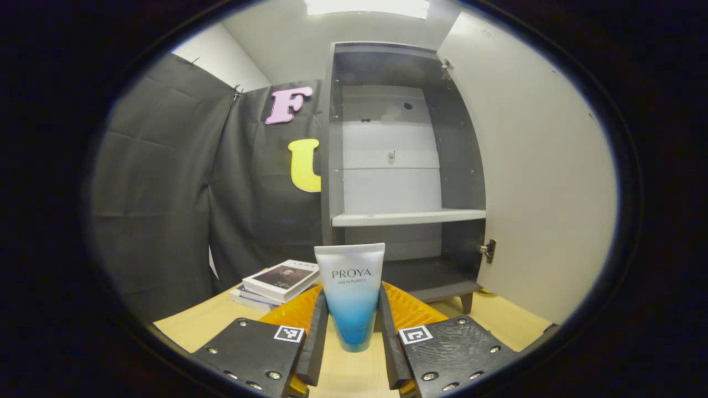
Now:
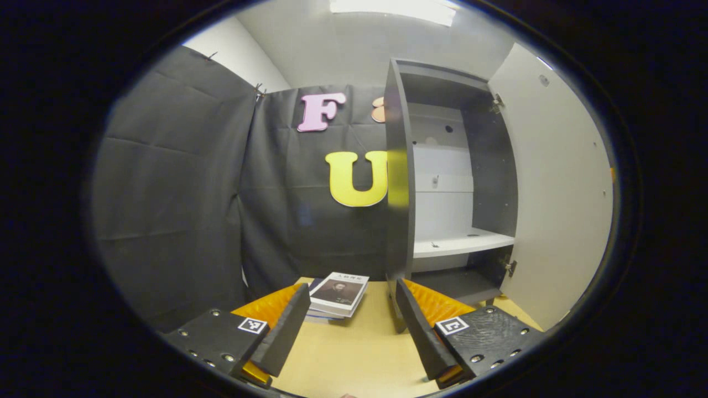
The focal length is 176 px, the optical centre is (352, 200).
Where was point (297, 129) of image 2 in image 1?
[265, 122]
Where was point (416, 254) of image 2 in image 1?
[333, 222]
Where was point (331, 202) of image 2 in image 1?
[292, 188]
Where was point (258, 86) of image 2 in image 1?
[236, 87]
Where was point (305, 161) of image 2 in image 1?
[269, 150]
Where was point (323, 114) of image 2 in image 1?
[290, 106]
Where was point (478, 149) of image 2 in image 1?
[438, 122]
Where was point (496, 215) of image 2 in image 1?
[465, 190]
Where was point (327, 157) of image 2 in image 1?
[290, 145]
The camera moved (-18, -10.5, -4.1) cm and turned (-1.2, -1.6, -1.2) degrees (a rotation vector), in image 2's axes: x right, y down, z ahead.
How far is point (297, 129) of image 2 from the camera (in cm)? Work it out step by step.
In image 1: (265, 122)
Lens distortion: too large to triangulate
Depth: about 99.2 cm
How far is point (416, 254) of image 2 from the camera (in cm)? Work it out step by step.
In image 1: (333, 222)
Lens distortion: too large to triangulate
Depth: about 38.1 cm
